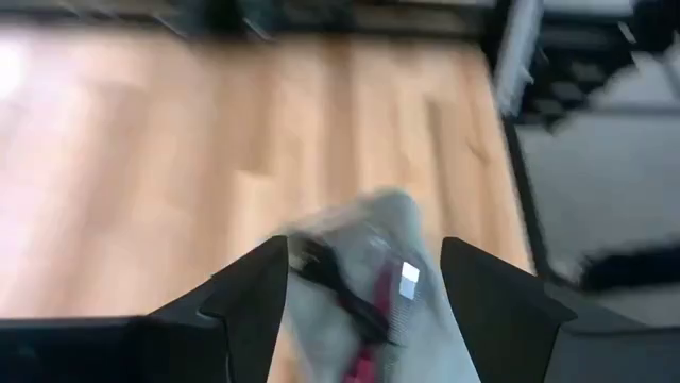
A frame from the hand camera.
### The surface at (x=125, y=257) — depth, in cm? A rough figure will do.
Around 33 cm

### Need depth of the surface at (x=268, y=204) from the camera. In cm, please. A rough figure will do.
Around 36 cm

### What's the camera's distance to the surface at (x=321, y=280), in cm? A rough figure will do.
Around 31 cm

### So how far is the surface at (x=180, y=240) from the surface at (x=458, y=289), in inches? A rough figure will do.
Around 12 in

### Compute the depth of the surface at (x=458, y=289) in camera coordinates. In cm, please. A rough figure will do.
Around 9 cm

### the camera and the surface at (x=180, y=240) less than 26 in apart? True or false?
True

